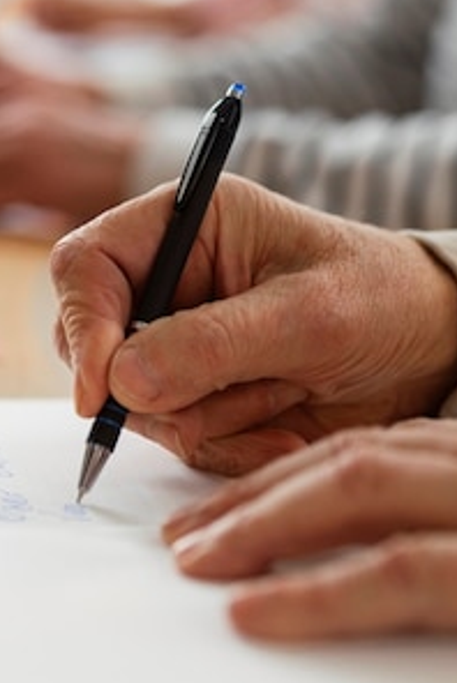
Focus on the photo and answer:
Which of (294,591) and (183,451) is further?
(183,451)

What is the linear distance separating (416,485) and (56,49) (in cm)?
173

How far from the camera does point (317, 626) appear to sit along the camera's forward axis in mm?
529

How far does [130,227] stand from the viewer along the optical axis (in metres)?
0.70

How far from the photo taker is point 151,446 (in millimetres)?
733

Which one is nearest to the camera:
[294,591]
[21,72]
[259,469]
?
[294,591]

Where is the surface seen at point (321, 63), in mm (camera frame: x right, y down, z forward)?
(91, -270, 1751)

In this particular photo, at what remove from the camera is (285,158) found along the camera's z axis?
113 centimetres

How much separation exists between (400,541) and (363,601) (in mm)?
23

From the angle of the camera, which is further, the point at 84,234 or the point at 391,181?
the point at 391,181

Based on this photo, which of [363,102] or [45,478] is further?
[363,102]

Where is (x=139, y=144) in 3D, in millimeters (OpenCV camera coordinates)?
(-61, -135, 1235)

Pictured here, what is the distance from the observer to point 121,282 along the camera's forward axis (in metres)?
0.69

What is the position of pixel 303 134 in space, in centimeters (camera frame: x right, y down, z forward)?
(5, -13, 116)

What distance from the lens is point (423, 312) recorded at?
726 millimetres

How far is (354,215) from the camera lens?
1101mm

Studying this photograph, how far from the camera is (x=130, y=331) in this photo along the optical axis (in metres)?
0.69

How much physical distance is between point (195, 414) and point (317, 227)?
90 mm

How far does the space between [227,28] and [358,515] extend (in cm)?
191

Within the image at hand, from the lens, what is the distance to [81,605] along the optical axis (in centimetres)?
55

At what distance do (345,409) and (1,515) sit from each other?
17 cm

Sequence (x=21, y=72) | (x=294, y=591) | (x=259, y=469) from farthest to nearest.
(x=21, y=72), (x=259, y=469), (x=294, y=591)

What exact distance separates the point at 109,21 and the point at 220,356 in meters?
1.78
